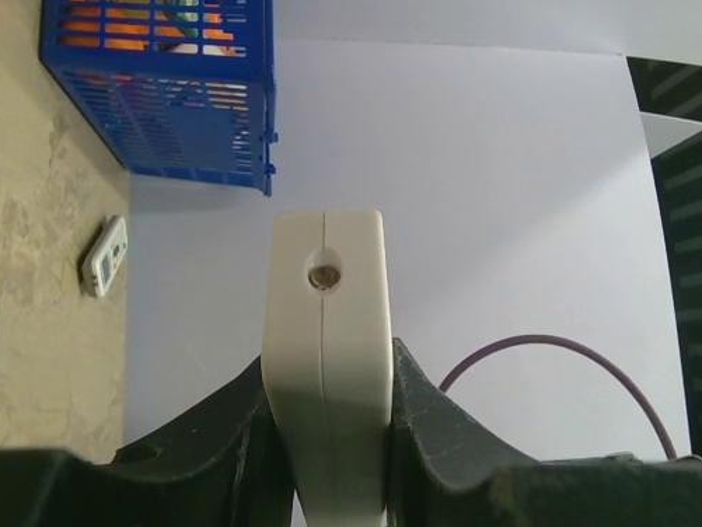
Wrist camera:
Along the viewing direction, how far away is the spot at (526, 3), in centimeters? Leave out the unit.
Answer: 86.2
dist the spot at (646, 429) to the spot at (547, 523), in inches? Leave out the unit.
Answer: 40.5
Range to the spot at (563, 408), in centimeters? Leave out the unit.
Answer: 88.9
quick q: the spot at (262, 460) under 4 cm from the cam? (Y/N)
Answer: N
